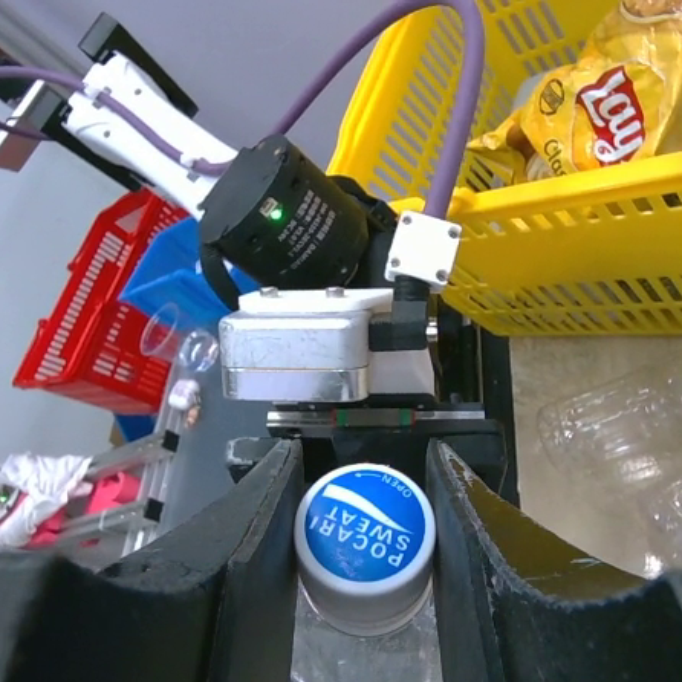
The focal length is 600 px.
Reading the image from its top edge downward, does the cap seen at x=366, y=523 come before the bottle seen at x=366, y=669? yes
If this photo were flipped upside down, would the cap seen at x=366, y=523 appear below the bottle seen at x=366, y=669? yes
